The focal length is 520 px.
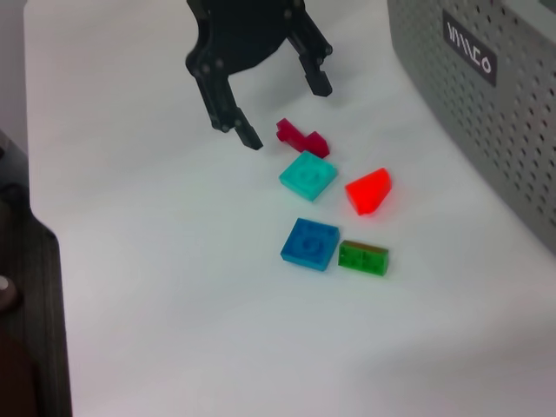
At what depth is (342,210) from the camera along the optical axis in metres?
0.384

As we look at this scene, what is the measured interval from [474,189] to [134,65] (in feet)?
1.229

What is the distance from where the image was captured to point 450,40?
12.61 inches

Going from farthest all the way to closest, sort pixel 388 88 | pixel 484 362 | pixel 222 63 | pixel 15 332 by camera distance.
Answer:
pixel 15 332
pixel 388 88
pixel 222 63
pixel 484 362

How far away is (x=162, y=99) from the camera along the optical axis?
0.514 m

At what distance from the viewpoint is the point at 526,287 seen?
1.042ft

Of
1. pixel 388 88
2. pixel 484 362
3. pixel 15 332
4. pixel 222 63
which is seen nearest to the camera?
pixel 484 362

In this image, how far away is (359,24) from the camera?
503 millimetres

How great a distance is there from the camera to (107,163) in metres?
0.480

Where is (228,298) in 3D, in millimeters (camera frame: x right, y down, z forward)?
(-39, 60, 366)

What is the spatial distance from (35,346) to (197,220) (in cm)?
113.6

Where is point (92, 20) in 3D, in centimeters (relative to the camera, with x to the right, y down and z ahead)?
(-22.8, -22.8, 63.5)

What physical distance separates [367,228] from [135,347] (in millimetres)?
180

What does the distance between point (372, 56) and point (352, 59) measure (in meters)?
0.018

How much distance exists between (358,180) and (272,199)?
7.0 cm

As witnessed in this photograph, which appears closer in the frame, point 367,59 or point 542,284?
point 542,284

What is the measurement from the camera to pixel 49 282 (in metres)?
1.448

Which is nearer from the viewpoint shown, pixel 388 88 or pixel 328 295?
pixel 328 295

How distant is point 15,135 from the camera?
868mm

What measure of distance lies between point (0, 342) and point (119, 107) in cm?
98.0

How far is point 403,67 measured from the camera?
0.453m

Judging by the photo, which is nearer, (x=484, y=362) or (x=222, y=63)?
(x=484, y=362)

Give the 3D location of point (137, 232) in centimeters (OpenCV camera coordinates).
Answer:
(-11.7, 1.7, 42.3)
